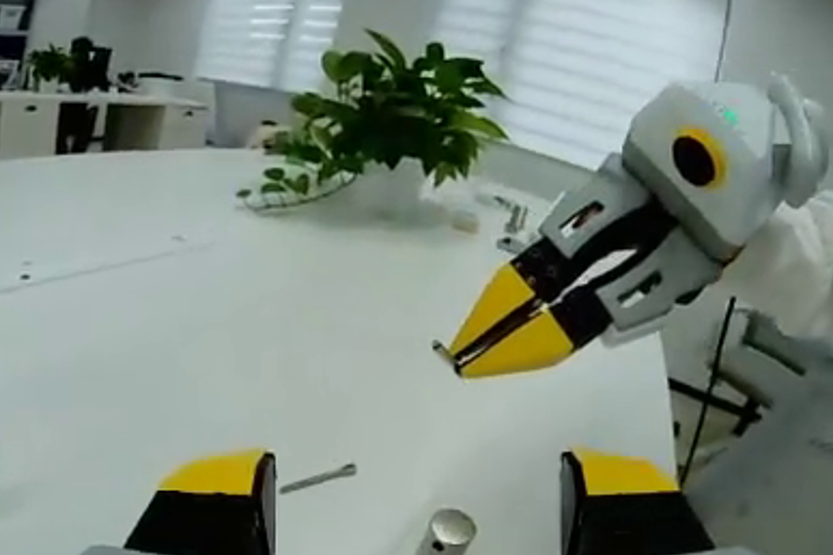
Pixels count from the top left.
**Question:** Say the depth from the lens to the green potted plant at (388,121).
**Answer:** around 78.3 cm

